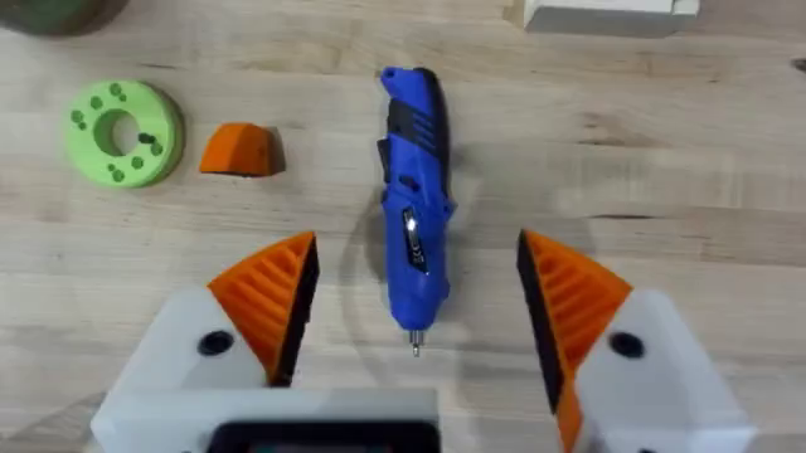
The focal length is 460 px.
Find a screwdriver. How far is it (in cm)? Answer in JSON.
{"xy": [413, 200], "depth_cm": 34.5}
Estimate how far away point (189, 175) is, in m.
0.390
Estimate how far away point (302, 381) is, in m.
0.398
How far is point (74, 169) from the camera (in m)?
0.392
